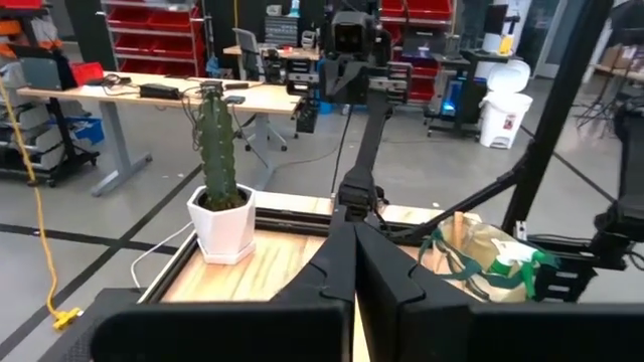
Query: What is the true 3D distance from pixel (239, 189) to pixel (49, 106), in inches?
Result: Around 101.8 inches.
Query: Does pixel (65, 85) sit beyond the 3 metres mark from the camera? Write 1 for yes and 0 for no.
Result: 0
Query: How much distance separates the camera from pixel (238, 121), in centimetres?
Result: It's 355.5 centimetres away.
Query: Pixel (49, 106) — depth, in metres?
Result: Maybe 2.423 metres.
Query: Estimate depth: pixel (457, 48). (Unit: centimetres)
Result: Its depth is about 413.1 centimetres.
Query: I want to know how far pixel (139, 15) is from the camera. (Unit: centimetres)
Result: It's roughly 467.9 centimetres from the lens.
